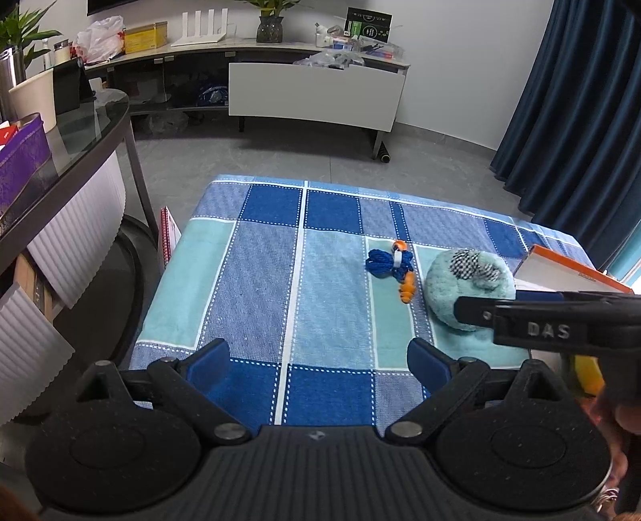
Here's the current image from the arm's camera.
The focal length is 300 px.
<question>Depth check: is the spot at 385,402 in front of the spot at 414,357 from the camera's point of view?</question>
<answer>Nope.</answer>
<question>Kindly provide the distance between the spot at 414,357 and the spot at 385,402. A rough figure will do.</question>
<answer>Approximately 8 centimetres.</answer>
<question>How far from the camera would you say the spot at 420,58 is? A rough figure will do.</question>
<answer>Approximately 109 centimetres.</answer>
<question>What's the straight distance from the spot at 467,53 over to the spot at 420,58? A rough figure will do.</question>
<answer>Approximately 25 centimetres.</answer>
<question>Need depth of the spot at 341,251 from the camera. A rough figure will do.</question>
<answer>Approximately 27 centimetres.</answer>
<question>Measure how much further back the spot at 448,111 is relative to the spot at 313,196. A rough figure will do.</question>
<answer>Approximately 98 centimetres.</answer>
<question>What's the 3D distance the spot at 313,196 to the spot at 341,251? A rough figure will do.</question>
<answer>Approximately 9 centimetres.</answer>
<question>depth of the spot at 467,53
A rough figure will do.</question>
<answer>Approximately 102 centimetres.</answer>
